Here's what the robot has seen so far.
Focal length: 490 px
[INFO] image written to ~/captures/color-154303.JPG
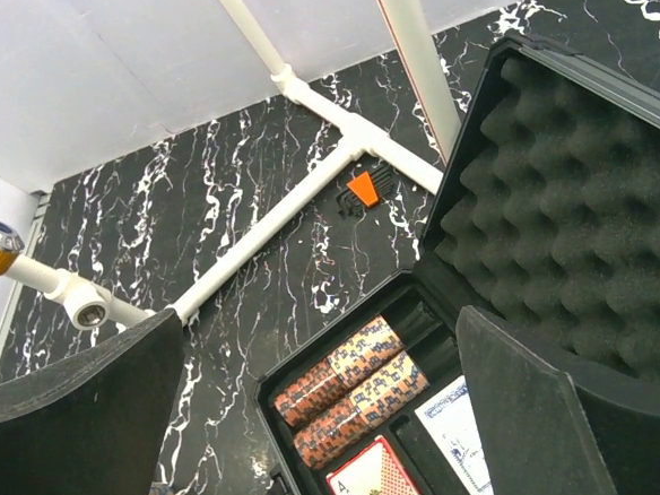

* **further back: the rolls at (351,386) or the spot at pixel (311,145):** The spot at pixel (311,145)
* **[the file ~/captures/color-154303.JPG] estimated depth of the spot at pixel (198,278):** 66.5cm
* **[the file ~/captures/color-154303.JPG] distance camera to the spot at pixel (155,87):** 77.3cm
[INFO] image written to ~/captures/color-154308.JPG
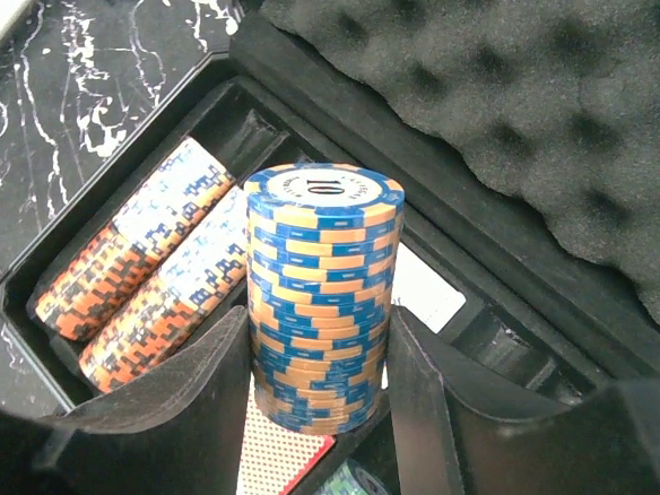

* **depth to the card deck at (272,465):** 25.8cm
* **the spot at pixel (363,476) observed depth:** 24.1cm
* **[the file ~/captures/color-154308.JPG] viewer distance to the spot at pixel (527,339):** 25.4cm
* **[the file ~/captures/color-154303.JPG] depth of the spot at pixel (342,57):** 73.5cm
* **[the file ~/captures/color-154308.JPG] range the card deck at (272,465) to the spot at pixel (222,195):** 15.4cm
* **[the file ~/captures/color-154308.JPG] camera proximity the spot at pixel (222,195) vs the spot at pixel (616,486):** The spot at pixel (616,486)
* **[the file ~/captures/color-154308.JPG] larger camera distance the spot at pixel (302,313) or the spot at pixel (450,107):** The spot at pixel (450,107)
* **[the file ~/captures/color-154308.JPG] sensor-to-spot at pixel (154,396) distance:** 8.1cm
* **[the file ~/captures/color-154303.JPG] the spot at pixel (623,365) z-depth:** 33.0cm
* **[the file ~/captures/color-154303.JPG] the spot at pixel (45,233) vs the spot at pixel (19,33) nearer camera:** The spot at pixel (19,33)
